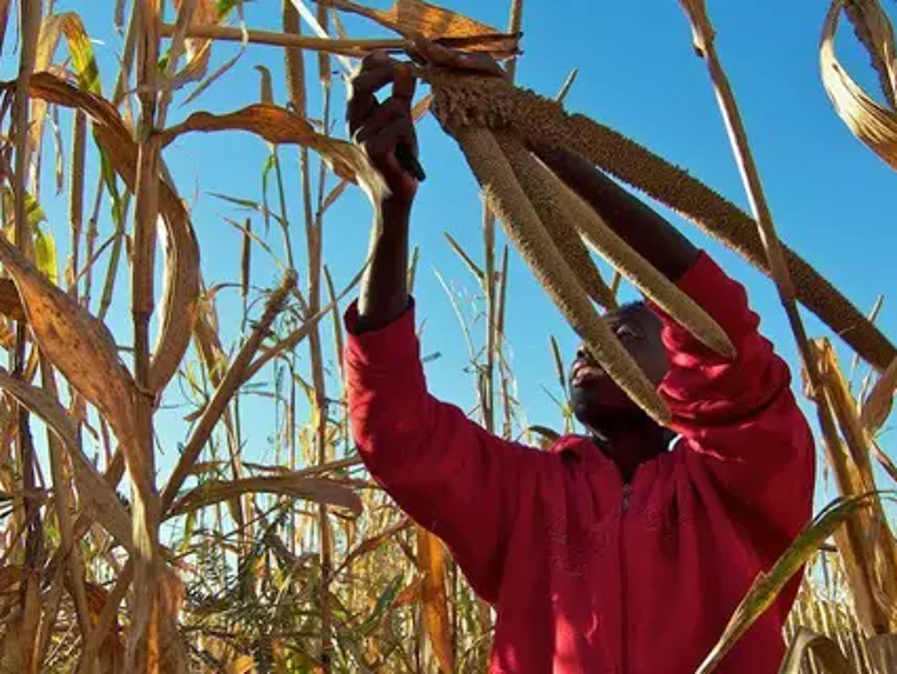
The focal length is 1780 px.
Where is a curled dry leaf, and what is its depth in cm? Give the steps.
Location: (169, 211)
Endpoints: (55, 76), (186, 350)
Size in pixels = √((186 − 55)² + (350 − 76)²) = 304 px
True size ≈ 42.0 cm
Depth = focal length × true size / size in pixels = 1780 × 42.0 / 304 = 245.9 cm
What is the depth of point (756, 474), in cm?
288.6
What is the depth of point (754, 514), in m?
2.98
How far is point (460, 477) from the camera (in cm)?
299.1
